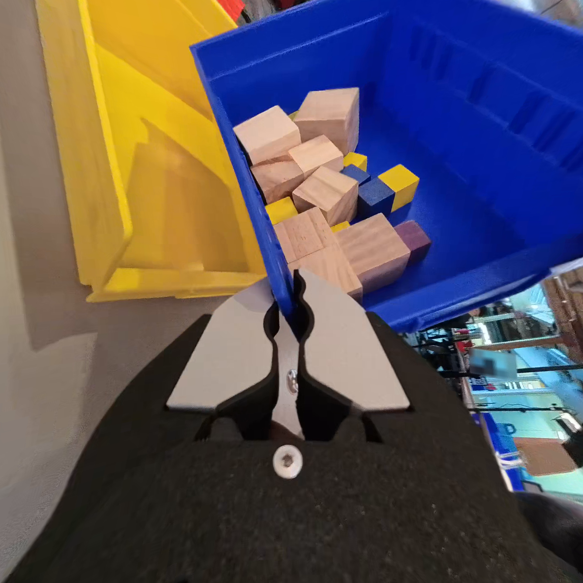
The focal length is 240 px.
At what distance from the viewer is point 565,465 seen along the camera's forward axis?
143.3 centimetres

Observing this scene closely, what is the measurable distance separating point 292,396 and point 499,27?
0.402 meters

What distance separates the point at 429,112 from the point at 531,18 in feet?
0.288

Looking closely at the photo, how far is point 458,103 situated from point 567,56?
0.073m

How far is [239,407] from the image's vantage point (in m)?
0.065

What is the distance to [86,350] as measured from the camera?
17.0cm

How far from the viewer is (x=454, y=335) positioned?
4.693 metres

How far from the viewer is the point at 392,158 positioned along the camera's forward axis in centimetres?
25.3

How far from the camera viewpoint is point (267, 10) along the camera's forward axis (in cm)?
300.9

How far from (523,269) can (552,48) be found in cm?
14.4

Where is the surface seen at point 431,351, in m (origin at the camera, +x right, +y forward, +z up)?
(2.763, 4.813, -1.174)

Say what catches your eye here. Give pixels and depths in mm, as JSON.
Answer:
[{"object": "yellow bin", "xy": [151, 158], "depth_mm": 257}]

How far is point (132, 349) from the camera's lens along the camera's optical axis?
194 millimetres

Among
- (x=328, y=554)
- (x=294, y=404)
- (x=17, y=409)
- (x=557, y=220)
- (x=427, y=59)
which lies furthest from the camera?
(x=294, y=404)

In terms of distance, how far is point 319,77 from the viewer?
0.260 meters

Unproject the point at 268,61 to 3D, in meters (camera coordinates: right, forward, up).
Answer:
(-0.022, 0.239, 0.224)

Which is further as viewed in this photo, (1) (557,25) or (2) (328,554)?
(1) (557,25)

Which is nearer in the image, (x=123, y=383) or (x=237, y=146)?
(x=237, y=146)
